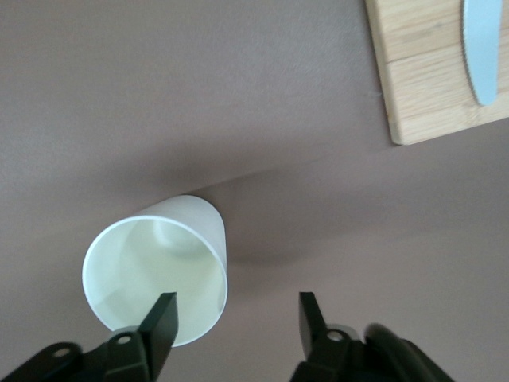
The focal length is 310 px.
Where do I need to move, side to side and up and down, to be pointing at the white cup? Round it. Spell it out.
Left six centimetres / up one centimetre.
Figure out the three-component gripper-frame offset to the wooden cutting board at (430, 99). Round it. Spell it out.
Right thirteen centimetres / up twelve centimetres / forward five centimetres.
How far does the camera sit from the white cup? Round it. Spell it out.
Twenty-four centimetres.
